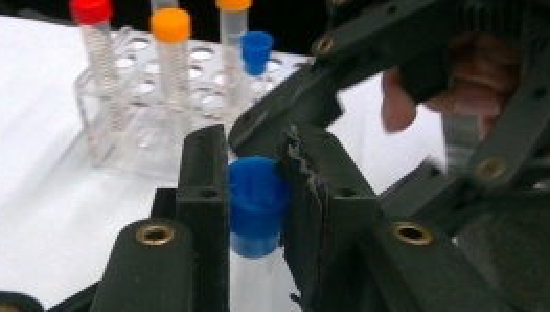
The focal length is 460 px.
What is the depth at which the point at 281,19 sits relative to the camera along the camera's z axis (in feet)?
3.163

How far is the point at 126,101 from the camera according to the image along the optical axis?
0.939ft

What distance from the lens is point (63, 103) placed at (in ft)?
1.207

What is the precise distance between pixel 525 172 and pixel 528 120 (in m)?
0.013

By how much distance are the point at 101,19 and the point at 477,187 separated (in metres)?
0.210

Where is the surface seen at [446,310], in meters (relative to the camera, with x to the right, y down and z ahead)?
(0.021, 0.019, 0.059)

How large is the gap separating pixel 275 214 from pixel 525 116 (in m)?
0.073

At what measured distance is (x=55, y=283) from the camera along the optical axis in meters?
0.251

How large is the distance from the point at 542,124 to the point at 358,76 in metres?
0.063

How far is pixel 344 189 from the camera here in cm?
7.9

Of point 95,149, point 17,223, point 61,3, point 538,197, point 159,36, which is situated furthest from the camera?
point 61,3

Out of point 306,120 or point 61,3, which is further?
point 61,3

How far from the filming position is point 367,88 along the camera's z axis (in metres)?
0.417

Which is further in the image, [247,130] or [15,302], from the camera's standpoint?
[247,130]

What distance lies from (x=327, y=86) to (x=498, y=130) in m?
0.059

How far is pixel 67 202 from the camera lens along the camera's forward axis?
0.968 ft

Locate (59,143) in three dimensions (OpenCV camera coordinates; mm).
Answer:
(-167, -10, 333)

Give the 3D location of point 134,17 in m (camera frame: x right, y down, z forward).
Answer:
(-0.345, -0.340, 1.076)

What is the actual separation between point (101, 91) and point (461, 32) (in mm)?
206

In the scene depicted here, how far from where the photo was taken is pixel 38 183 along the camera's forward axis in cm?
30.3

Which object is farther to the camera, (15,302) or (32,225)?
(32,225)

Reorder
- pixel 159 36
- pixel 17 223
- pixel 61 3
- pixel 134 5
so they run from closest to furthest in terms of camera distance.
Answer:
pixel 159 36, pixel 17 223, pixel 134 5, pixel 61 3

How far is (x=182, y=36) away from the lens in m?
0.246
